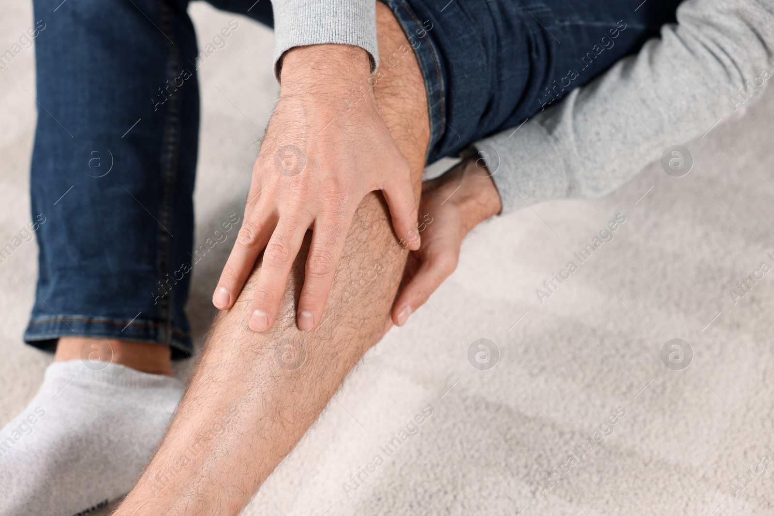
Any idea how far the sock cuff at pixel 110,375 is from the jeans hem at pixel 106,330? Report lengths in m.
They're about 0.032 m apart.
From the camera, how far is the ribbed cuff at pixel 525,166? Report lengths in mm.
528 mm or so.
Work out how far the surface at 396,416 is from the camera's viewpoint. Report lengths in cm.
Close to 53.0 cm.
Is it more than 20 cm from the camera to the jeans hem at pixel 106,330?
yes
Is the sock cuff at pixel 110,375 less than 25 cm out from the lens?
no
